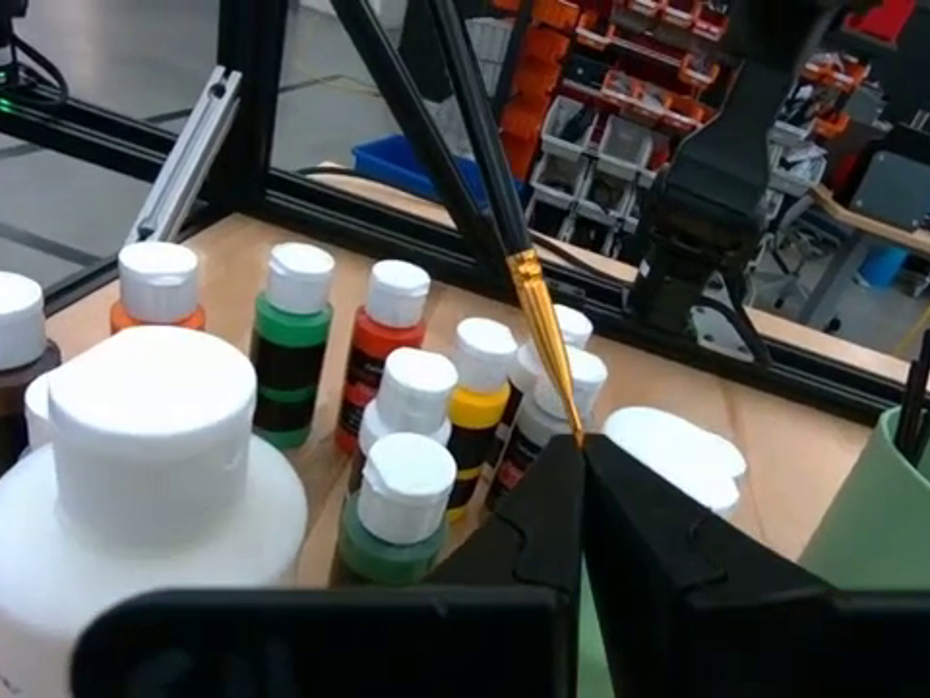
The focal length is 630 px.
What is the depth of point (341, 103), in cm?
366.6
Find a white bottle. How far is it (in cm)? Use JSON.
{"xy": [152, 505], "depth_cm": 8.8}
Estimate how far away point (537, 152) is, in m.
2.114
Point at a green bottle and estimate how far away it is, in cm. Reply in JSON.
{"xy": [293, 317], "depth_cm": 27.1}
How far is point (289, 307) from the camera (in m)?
0.267
